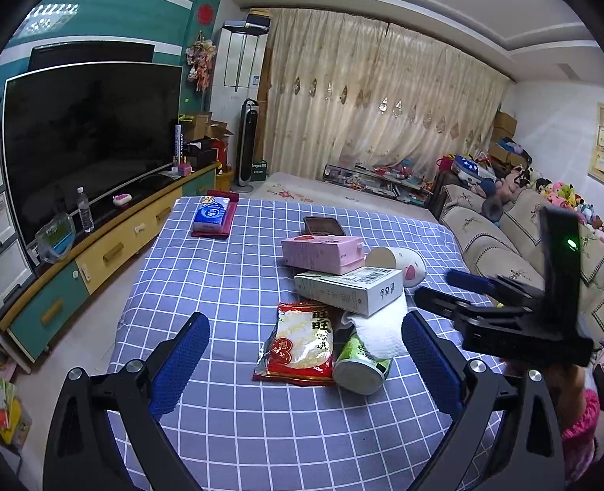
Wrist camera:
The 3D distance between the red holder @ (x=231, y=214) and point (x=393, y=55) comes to 282cm.
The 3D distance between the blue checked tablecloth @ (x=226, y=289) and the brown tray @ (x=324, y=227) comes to 22cm.
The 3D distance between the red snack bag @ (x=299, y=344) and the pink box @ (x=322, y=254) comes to 11cm.
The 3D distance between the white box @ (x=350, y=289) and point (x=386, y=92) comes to 283cm.
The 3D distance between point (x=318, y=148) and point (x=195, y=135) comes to 148cm.
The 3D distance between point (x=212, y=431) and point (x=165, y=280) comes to 21cm.
